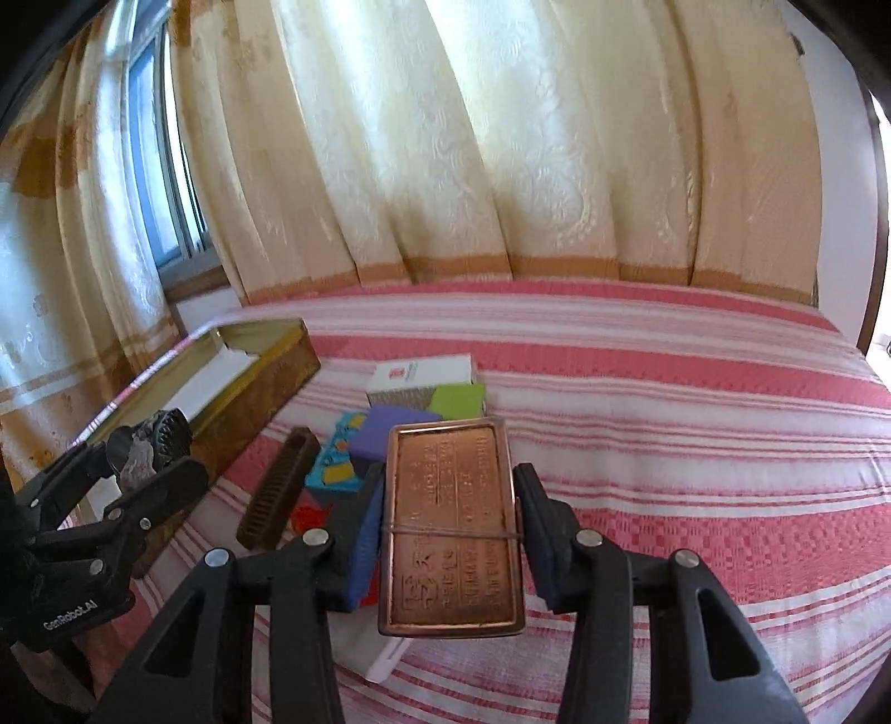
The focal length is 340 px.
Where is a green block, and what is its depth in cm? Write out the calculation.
Position in the image: (453, 400)
Edges: (430, 401), (484, 401)
Apparent size = 484 - 430 = 54 px
Physical size ≈ 3.3 cm
Depth = focal length · physical size / apparent size = 340 · 3.3 / 54 = 20.8 cm
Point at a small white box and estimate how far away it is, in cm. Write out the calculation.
Position in the image: (406, 383)
Edges: (366, 389), (473, 379)
Apparent size = √((473 - 366)² + (389 - 379)²) = 107 px
Physical size ≈ 7.8 cm
Depth = focal length · physical size / apparent size = 340 · 7.8 / 107 = 24.8 cm
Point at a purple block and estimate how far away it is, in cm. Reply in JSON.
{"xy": [366, 448], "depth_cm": 15.6}
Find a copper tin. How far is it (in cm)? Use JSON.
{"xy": [450, 561], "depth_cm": 8.8}
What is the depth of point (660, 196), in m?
0.32
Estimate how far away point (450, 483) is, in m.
0.10
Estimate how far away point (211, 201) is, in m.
0.49
